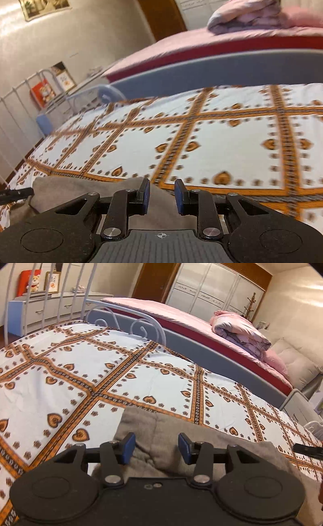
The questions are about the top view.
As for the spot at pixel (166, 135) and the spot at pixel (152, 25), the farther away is the spot at pixel (152, 25).
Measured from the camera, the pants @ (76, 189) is 0.28 metres away.
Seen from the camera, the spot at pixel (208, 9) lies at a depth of 2.72 metres.
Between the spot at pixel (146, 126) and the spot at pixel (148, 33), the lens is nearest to the spot at pixel (146, 126).
